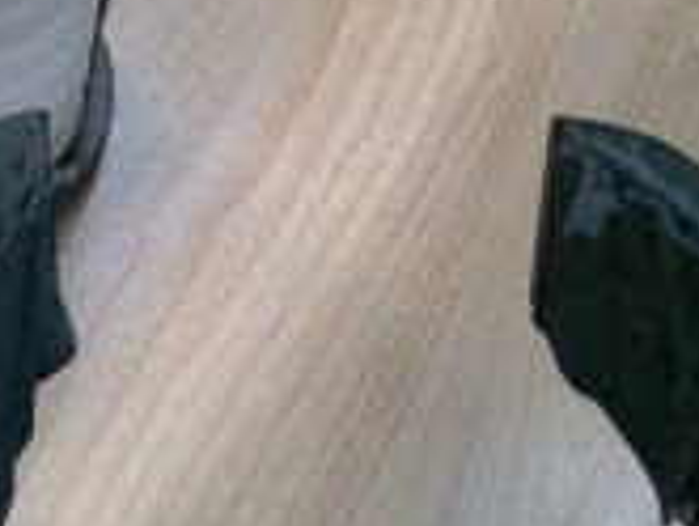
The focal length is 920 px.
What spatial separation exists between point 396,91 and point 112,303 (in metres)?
0.12

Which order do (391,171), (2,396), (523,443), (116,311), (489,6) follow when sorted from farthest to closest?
1. (489,6)
2. (391,171)
3. (523,443)
4. (116,311)
5. (2,396)

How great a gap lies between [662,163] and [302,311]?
0.16m

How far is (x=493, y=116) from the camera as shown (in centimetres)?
30.7

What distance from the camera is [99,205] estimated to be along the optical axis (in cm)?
24.5

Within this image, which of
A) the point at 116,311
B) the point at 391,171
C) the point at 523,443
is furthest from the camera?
the point at 391,171

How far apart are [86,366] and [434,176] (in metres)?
0.12

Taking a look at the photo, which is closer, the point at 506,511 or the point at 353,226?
the point at 506,511

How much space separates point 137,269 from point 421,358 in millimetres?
81

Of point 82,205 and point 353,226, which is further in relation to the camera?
point 353,226

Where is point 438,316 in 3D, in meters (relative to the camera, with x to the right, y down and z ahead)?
(0.024, 0.014, 0.268)

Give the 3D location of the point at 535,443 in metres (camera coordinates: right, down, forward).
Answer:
(0.048, 0.047, 0.262)

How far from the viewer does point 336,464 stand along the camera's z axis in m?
0.24

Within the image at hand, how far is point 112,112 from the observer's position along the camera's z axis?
0.25m

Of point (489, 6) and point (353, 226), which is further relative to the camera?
point (489, 6)

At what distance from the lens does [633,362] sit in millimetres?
97

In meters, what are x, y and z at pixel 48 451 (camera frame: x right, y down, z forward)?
(-0.071, 0.045, 0.214)

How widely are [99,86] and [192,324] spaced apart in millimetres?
71

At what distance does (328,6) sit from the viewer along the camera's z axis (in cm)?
30.4

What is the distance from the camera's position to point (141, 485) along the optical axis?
0.22 meters

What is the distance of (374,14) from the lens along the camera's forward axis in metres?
0.31

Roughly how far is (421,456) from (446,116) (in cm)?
11.0

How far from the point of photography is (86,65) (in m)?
0.22
